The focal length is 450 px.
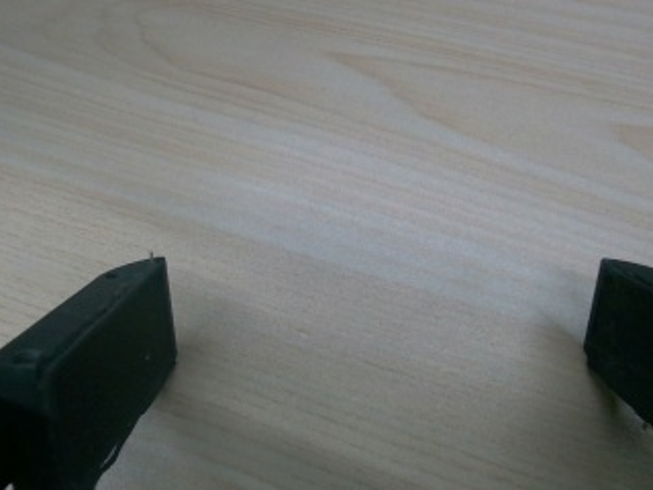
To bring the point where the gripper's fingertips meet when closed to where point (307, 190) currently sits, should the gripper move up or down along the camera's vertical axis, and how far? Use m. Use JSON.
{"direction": "up", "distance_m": 0.021}

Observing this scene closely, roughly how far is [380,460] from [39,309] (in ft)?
0.28

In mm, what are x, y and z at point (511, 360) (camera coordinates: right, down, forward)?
(41, 26, 97)

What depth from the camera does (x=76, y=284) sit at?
0.355 feet

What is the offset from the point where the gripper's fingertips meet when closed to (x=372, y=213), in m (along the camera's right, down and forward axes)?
(0.000, -0.015, 0.003)

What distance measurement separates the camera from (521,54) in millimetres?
141

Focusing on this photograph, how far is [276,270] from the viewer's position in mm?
109

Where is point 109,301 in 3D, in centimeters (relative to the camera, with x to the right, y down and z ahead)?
(-3.2, 0.8, 6.7)

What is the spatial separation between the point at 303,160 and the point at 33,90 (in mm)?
88

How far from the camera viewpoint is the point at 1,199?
0.395 feet

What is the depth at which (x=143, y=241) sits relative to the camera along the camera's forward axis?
0.11m

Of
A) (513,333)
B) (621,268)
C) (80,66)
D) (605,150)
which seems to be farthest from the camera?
(80,66)

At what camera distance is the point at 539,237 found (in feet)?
0.36

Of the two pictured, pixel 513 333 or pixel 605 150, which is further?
pixel 605 150

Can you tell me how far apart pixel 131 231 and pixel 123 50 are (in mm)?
70

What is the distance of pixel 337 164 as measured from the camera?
0.12 m

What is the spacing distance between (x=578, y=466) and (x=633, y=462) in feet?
0.04

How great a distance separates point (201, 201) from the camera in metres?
0.12

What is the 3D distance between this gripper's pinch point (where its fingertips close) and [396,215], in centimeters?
1.6

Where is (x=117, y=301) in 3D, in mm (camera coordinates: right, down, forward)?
(-31, 8, 68)

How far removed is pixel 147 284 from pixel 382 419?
54 mm

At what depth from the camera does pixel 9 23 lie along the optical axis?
0.15m

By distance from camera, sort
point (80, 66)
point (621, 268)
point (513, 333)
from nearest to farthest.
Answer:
point (621, 268)
point (513, 333)
point (80, 66)

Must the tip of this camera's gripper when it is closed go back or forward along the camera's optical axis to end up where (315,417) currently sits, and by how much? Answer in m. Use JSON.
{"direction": "back", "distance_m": 0.019}

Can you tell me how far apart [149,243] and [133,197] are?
1.6 cm

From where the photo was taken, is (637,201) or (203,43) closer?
(637,201)

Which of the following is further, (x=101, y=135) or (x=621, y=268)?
(x=101, y=135)
